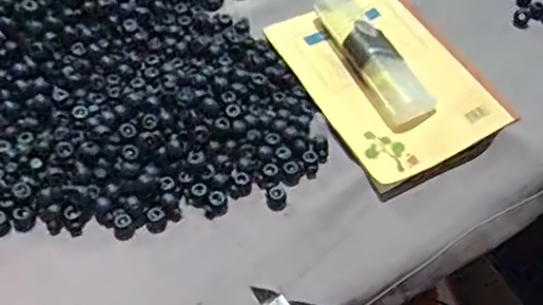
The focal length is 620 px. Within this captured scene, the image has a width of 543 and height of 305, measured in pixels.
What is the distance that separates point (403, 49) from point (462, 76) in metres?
0.062

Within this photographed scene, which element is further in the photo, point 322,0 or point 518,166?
point 322,0

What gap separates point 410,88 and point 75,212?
0.968ft

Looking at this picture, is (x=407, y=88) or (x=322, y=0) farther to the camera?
(x=322, y=0)

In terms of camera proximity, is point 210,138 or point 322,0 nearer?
point 210,138

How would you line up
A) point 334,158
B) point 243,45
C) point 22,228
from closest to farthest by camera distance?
point 22,228 → point 334,158 → point 243,45

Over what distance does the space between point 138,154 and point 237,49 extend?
0.494ft

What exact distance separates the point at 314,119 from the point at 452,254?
0.162m

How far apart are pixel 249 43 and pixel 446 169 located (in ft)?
0.722

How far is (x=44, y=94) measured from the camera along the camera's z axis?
0.532 m

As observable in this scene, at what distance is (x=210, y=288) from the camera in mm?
445

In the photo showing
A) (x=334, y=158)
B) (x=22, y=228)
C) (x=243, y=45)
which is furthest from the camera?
(x=243, y=45)

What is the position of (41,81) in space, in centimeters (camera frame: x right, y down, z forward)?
(-19.6, -6.0, 53.9)

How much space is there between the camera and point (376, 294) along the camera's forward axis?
0.466m

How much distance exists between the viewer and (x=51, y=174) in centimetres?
48.2

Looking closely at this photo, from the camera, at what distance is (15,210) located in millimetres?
473

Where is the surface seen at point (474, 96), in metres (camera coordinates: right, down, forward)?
(0.178, -0.049, 0.531)

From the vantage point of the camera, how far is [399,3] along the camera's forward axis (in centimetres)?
60.2

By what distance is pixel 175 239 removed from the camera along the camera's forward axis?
1.540 feet

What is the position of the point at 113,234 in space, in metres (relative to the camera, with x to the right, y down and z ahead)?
(-0.119, 0.062, 0.471)

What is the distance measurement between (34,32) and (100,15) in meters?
0.061

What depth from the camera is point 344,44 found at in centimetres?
56.7

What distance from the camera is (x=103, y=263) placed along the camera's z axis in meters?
0.459
